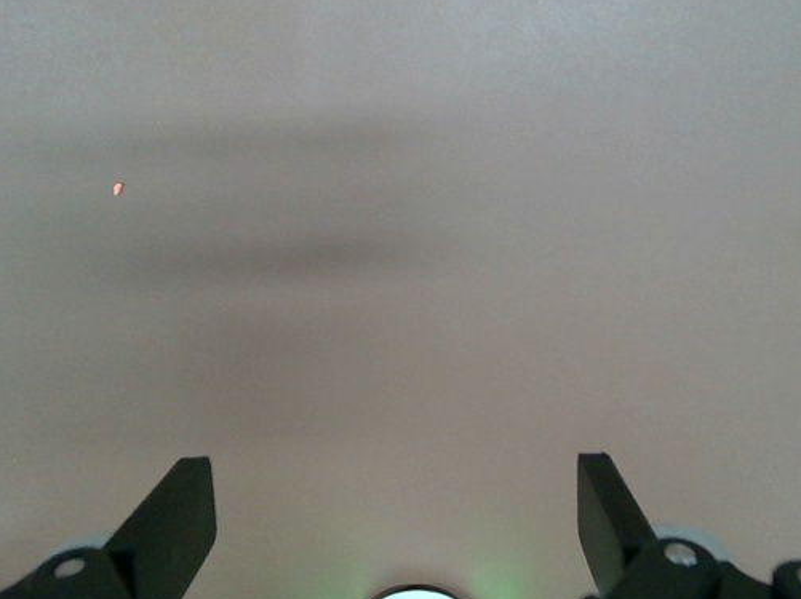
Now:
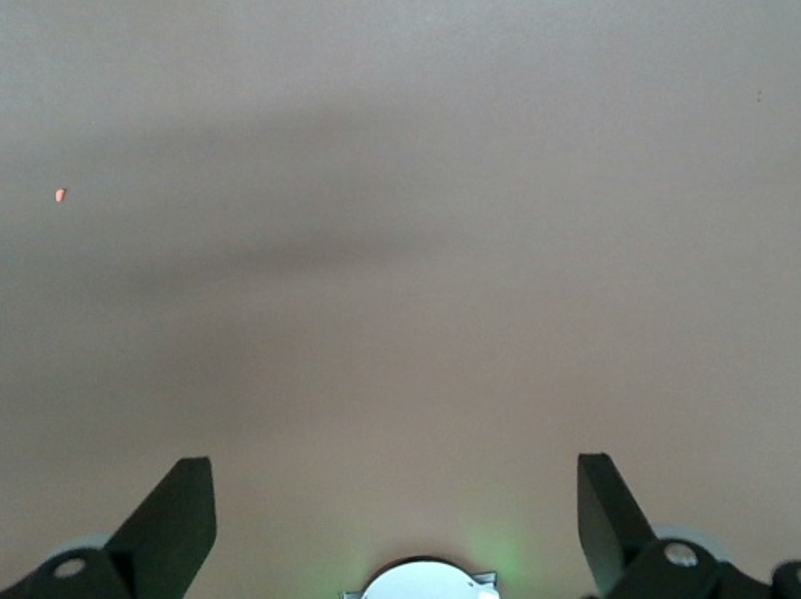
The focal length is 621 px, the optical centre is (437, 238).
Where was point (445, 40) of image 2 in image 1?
[505, 77]
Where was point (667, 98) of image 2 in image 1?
[719, 154]
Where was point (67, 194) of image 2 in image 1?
[125, 187]
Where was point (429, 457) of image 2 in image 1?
[442, 485]
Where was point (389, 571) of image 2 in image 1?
[389, 596]
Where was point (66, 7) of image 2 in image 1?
[147, 11]
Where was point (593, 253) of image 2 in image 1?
[629, 299]
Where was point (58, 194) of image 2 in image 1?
[116, 187]
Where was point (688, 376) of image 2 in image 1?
[712, 434]
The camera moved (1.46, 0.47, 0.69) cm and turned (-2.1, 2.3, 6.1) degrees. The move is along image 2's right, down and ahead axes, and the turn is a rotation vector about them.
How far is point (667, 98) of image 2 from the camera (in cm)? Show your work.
Match in image 1: (719, 154)
Lens distortion: small
With the camera's turn undone = (719, 154) rotated by (2.1, -2.3, -6.1) degrees = (680, 104)
Disparity in x = 680 - 667 = 13 px
Pixels from centre = 680 - 437 = 243 px
Depth = (focal length * move right - pixels from centre * move ahead) / disparity = (621 * 1.46 - 243 * 0.69) / 13 = (906.66 - 167.67) / 13 = 738.99 / 13 = 56.8 cm
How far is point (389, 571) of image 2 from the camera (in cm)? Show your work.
Match in image 1: (389, 596)
Lens distortion: small
With the camera's turn undone = (389, 596) rotated by (2.1, -2.3, -6.1) degrees = (402, 572)
Disparity in x = 402 - 389 = 13 px
Pixels from centre = 402 - 437 = -35 px
Depth = (focal length * move right - pixels from centre * move ahead) / disparity = (621 * 1.46 - (-35) * 0.69) / 13 = (906.66 - (-24.15)) / 13 = 930.81 / 13 = 71.6 cm
